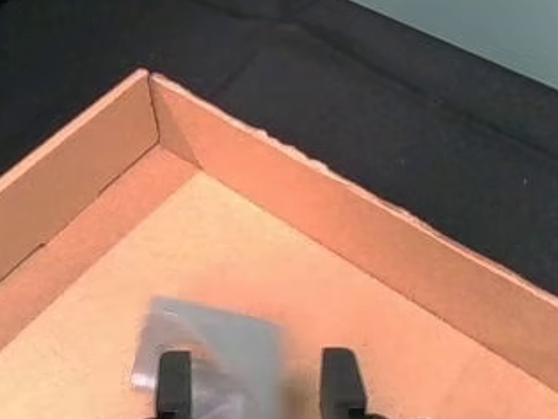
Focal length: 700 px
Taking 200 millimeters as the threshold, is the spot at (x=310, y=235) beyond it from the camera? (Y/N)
Y
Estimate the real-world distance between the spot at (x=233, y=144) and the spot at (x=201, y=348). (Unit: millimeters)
75 millimeters
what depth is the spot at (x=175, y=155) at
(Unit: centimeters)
28.9 centimeters
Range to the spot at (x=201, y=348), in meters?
0.229 meters
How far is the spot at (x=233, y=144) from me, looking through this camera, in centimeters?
25.9 centimeters
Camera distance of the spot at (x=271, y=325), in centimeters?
24.6 centimeters
